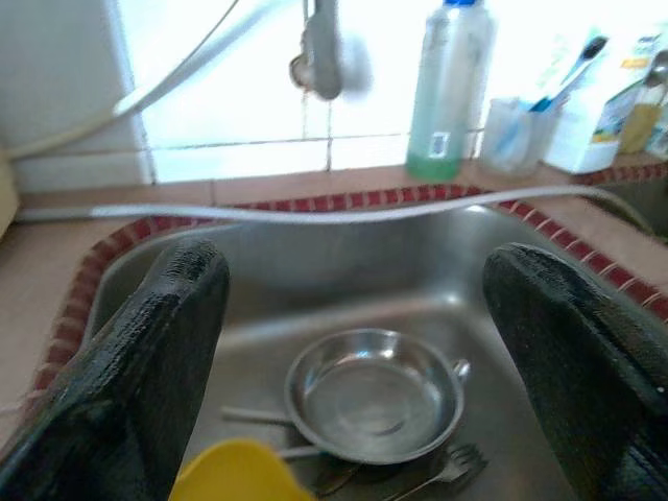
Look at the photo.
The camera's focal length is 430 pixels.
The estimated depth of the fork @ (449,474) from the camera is 361 mm.
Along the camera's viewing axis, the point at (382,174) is 497 mm out.
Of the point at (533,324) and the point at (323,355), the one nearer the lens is the point at (533,324).
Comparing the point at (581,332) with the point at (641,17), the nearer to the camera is the point at (581,332).
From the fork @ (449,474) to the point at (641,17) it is 482 mm.
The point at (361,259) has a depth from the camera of 459 mm.
